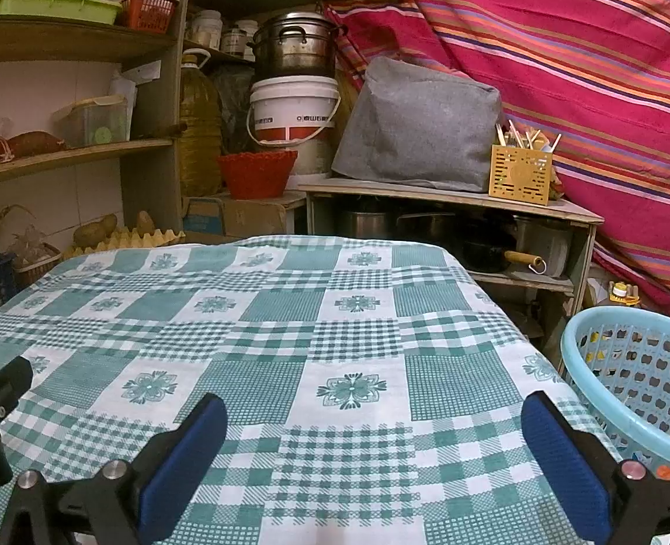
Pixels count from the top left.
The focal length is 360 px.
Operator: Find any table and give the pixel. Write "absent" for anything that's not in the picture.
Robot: (313, 344)
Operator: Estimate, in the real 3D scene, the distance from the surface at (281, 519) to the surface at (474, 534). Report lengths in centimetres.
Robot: 9.4cm
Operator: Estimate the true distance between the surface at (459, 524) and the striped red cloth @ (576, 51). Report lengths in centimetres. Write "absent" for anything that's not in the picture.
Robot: 133.6cm
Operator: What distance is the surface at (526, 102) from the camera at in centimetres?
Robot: 93.2cm
